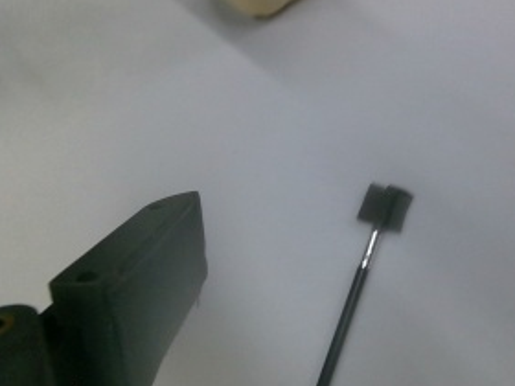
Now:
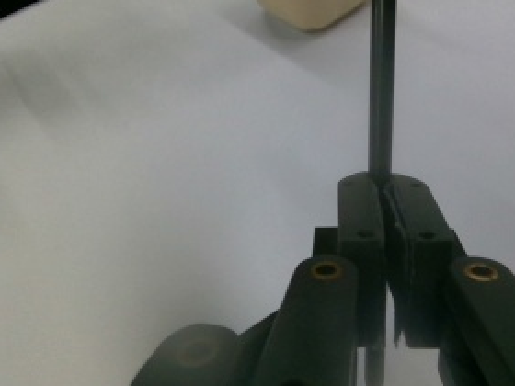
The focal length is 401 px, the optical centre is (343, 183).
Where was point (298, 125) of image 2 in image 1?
[245, 122]
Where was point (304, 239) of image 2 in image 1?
[250, 240]
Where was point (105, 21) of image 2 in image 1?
out of view
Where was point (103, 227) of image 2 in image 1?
[54, 224]
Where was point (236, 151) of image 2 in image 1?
[184, 147]
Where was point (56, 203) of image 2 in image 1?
[1, 197]
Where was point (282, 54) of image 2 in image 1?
[229, 39]
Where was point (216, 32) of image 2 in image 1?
[159, 7]
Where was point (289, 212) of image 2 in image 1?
[237, 212]
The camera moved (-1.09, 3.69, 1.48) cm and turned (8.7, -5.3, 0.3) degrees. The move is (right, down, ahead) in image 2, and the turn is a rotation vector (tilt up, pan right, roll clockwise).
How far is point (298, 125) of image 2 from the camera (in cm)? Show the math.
Match in image 1: (245, 122)
Lens distortion: small
Corrected for the turn = (245, 122) rotated by (-8.7, 5.3, -0.3) degrees = (284, 184)
Disparity in y = 184 − 125 = 59 px
Pixels from centre = 184 − 183 = 1 px
Depth = (focal length × move down − pixels from centre × move ahead) / disparity = (401 × 3.69 − 1 × 1.48) / 59 = (1479.69 − 1.48) / 59 = 1478.21 / 59 = 25.1 cm
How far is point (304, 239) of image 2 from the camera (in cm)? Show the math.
Match in image 1: (250, 240)
Lens distortion: small
Corrected for the turn = (250, 240) rotated by (-8.7, 5.3, -0.3) degrees = (286, 303)
Disparity in y = 303 − 239 = 64 px
Pixels from centre = 303 − 183 = 120 px
Depth = (focal length × move down − pixels from centre × move ahead) / disparity = (401 × 3.69 − 120 × 1.48) / 64 = (1479.69 − 177.6) / 64 = 1302.09 / 64 = 20.3 cm
